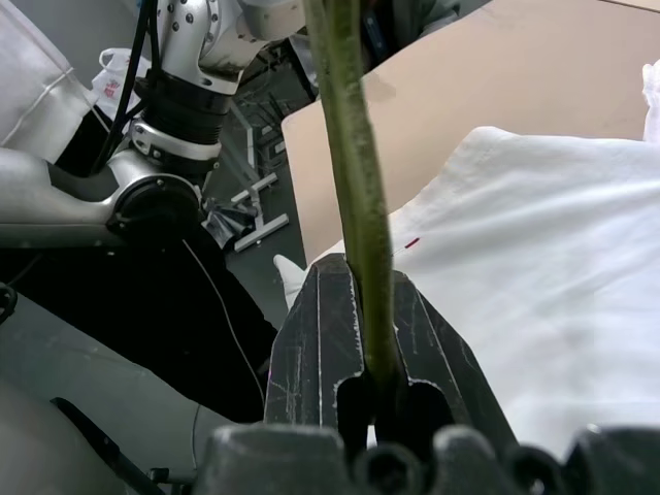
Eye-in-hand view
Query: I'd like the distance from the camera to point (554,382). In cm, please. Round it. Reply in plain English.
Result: Seen from the camera, point (554,382) lies at a depth of 21 cm.
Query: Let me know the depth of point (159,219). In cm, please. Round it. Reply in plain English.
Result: Seen from the camera, point (159,219) lies at a depth of 30 cm.
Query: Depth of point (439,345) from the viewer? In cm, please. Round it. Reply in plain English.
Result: The depth of point (439,345) is 6 cm.
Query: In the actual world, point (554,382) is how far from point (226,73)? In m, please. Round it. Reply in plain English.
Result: The actual distance between point (554,382) and point (226,73) is close to 0.28 m.
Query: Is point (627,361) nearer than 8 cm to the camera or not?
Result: Nope
